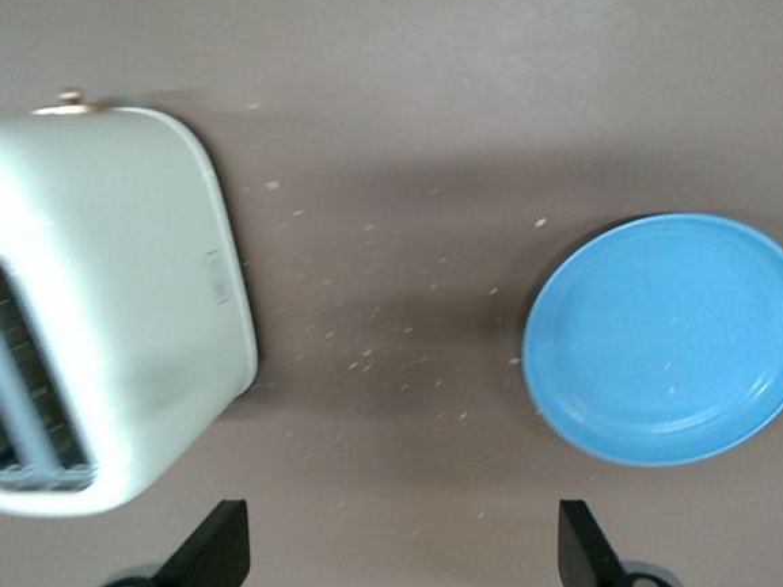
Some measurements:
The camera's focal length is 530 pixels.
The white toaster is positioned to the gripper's left.
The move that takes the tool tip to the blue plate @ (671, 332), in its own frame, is 7.2 inches to the right, 1.1 inches up and 9.0 inches forward.
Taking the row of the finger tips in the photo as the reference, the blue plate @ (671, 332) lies above it.
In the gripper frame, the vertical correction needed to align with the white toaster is 1.3 inches up.
